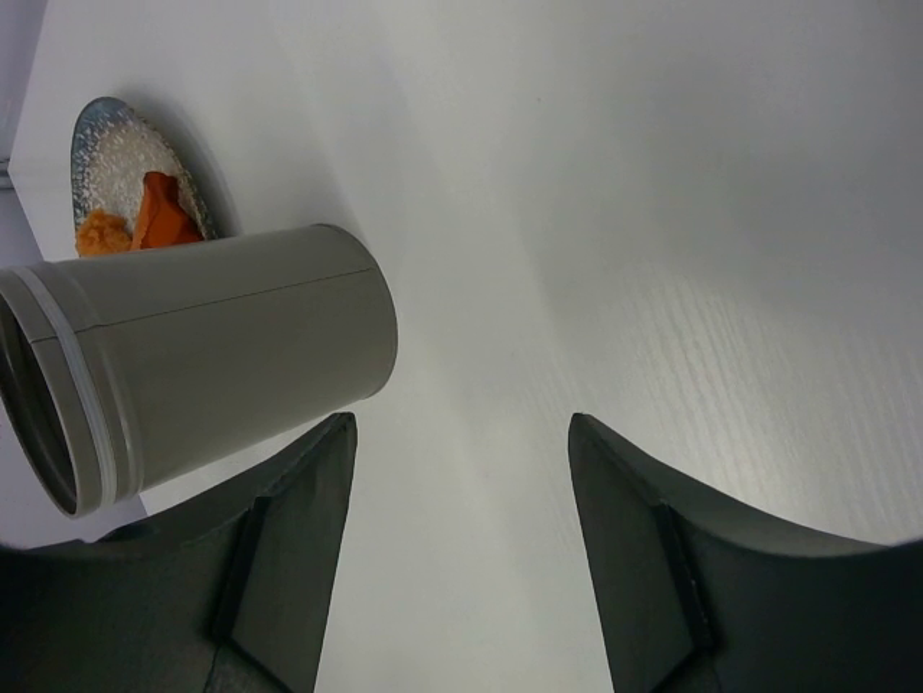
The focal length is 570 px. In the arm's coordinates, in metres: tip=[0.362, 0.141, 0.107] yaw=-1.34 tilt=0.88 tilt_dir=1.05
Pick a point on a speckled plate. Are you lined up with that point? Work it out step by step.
Speckled plate: pixel (117, 145)
Spot straight below the gripper: (628, 343)
Offset right in the image ≈ -0.432 m
Offset up in the image ≈ 0.088 m
Image right, in the arm's axes = (cos(yaw), sin(yaw)) = (cos(-1.34), sin(-1.34)) = (0.229, -0.973)
Image up, in the arm's axes = (-sin(yaw), cos(yaw)) = (0.973, 0.229)
Move = offset right * image right + offset up * image up = -0.432 * (0.229, -0.973) + 0.088 * (0.973, 0.229) = (-0.013, 0.440) m
Goal = tip + move = (0.362, 0.141) + (-0.013, 0.440) = (0.349, 0.581) m
Distance to move = sqrt((-0.013)^2 + 0.440^2) = 0.440 m
Lined up (within 0.02 m)? 0.440 >= 0.02, so no
